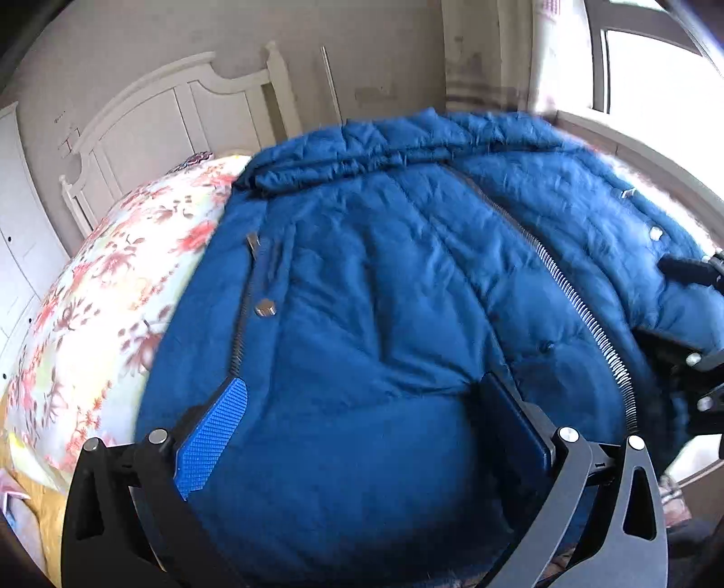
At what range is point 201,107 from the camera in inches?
33.19

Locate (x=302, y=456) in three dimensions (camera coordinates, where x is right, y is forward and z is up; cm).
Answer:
(-2.3, 9.0, -5.8)

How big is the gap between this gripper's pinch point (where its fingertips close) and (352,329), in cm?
2.1

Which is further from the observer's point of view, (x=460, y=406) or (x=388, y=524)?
(x=460, y=406)

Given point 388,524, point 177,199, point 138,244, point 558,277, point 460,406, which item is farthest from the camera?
point 177,199

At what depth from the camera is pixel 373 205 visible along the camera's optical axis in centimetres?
21.3

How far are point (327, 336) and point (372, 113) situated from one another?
3.997 ft

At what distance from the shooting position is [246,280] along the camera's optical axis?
0.185m

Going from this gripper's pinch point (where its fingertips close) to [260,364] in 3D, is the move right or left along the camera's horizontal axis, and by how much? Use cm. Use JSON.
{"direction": "left", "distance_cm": 5.0}

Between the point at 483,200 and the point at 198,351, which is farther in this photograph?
the point at 483,200

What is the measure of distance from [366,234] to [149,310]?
21.4cm

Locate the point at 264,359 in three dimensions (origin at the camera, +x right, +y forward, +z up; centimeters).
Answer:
(-4.9, 13.0, -3.0)

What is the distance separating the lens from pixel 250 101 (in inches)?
34.80

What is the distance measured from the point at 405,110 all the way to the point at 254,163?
3.401 ft

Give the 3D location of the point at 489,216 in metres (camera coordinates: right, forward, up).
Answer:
(0.089, 0.179, 0.058)

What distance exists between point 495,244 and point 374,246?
7.5 centimetres

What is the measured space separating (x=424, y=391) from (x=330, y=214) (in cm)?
16.5

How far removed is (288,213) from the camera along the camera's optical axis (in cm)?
24.1

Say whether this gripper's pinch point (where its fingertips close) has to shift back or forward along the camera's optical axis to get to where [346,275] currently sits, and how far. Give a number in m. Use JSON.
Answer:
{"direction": "forward", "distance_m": 0.029}

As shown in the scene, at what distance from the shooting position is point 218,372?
129 mm

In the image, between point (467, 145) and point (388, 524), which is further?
point (467, 145)

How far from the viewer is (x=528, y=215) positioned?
0.173 m

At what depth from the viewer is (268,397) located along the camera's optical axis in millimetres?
114

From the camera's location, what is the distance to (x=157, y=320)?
19.5 centimetres

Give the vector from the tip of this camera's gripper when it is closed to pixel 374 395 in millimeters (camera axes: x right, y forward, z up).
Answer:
(5, -26, -3)

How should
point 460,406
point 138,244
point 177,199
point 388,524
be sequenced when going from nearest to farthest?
point 388,524
point 460,406
point 138,244
point 177,199

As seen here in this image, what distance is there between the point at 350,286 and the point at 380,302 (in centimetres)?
2.2
